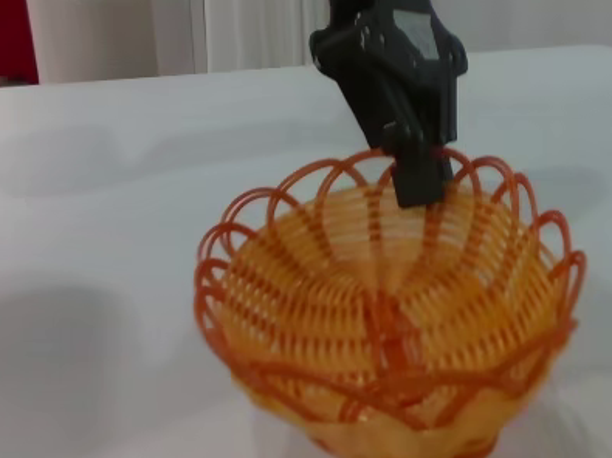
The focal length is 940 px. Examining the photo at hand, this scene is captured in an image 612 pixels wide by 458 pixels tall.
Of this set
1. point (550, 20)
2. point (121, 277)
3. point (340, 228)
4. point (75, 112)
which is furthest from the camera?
point (550, 20)

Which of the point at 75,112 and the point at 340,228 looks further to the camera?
the point at 75,112

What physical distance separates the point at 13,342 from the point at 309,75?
0.46 meters

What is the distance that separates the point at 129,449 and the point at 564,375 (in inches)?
7.20

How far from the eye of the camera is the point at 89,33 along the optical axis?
2604mm

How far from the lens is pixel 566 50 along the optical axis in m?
0.90

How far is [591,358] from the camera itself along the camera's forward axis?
0.41m

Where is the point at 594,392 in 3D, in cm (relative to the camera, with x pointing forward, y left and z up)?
(39.0, -12.0, -6.8)

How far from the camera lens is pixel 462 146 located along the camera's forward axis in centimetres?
65.9

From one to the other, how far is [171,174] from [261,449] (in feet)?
0.98

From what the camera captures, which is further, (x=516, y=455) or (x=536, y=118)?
(x=536, y=118)

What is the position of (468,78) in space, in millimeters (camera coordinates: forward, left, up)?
(812, -142, 132)

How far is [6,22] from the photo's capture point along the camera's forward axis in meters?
3.08

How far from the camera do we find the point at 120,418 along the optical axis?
384 millimetres

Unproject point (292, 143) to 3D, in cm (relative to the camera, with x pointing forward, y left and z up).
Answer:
(67.5, 1.0, 6.2)

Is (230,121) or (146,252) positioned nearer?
(146,252)

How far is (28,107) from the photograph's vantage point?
0.77 meters

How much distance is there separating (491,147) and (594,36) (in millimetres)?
448

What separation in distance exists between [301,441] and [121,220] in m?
0.24

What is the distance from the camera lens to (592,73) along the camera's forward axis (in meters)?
0.82

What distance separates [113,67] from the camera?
2655 mm

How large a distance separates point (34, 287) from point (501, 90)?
1.457 feet

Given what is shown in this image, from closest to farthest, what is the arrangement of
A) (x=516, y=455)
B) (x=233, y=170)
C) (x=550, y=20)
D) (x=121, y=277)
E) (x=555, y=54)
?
(x=516, y=455), (x=121, y=277), (x=233, y=170), (x=555, y=54), (x=550, y=20)
